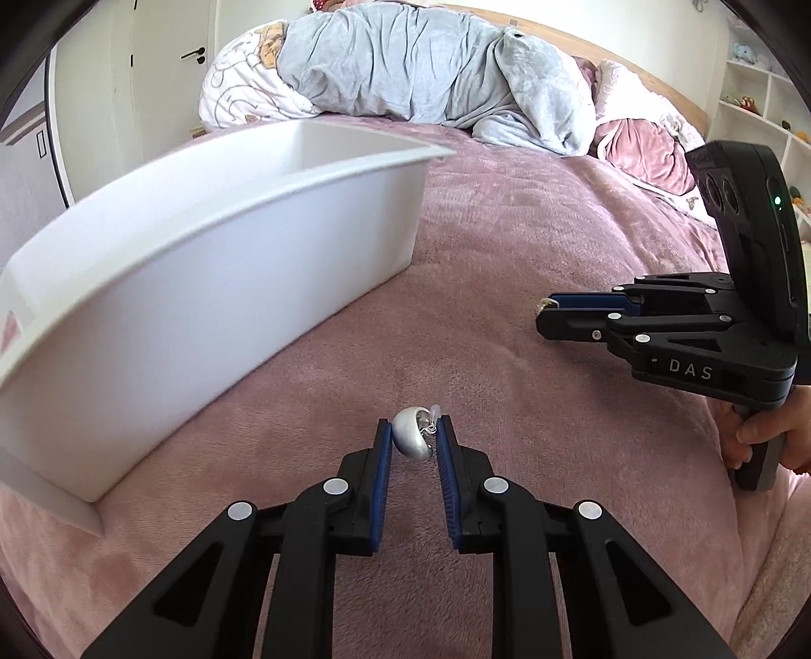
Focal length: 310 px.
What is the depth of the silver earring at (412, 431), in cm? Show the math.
True size ~ 2.0 cm
Edges: (408, 458), (417, 406)
Size in pixels = sqrt((417 - 408)**2 + (458 - 406)**2) = 53 px
Distance from the camera = focal length * true size / size in pixels = 310 * 2.0 / 53 = 11.7 cm
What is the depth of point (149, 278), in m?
0.074
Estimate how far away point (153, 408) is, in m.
0.103
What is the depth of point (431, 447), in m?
0.113
